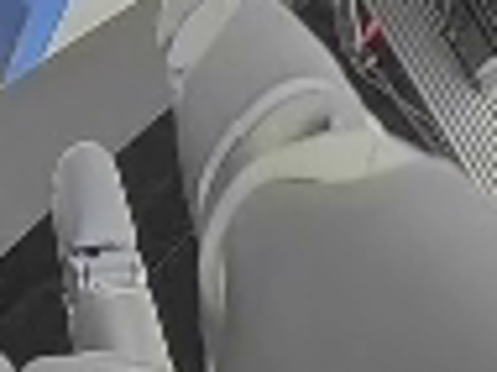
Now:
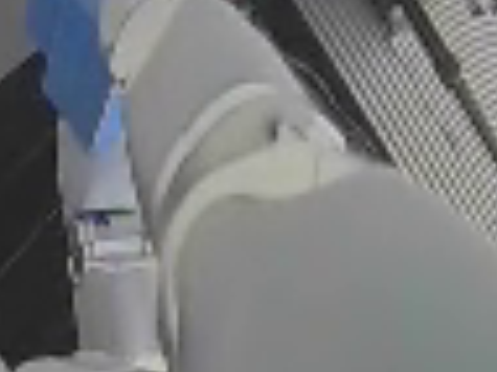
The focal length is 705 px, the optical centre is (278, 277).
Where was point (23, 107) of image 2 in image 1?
[154, 145]
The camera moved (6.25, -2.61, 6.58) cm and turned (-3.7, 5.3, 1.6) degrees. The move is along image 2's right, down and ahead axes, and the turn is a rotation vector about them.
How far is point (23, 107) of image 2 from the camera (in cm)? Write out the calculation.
Match in image 1: (154, 145)
Lens distortion: too large to triangulate
Estimated depth ≈ 85.2 cm
